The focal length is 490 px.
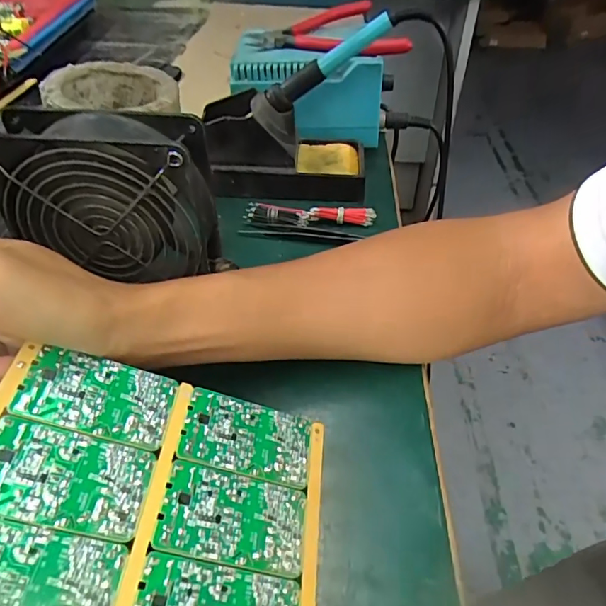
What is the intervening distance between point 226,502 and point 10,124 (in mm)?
246

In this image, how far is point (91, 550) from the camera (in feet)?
0.58

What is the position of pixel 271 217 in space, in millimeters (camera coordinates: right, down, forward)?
(-26, -70, 399)

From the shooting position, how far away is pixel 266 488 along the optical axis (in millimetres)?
220

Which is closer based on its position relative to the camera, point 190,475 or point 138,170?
point 190,475

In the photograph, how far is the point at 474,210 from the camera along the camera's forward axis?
76.00 inches

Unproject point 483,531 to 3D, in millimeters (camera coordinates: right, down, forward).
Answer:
(362, 459, 979)

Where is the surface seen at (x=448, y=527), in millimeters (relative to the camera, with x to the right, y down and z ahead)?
(70, 108, 234)

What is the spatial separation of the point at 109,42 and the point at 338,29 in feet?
1.19

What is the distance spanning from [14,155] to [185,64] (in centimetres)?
45.3

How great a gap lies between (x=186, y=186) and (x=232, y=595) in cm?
19.8

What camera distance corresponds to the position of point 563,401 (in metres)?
1.21

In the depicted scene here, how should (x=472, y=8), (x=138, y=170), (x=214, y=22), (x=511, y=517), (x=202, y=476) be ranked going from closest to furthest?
1. (x=202, y=476)
2. (x=138, y=170)
3. (x=214, y=22)
4. (x=511, y=517)
5. (x=472, y=8)

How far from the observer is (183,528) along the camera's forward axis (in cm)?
19.5

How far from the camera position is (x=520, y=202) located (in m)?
2.04

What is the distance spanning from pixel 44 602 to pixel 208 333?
0.13 m

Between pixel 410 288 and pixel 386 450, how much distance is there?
3.62 inches

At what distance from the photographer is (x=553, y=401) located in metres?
1.21

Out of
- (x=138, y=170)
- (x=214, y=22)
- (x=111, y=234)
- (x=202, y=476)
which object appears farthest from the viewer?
(x=214, y=22)

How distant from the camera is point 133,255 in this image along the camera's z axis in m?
0.30

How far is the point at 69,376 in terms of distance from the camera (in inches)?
8.46

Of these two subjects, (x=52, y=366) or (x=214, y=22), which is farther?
(x=214, y=22)

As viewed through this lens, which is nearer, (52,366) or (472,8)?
(52,366)
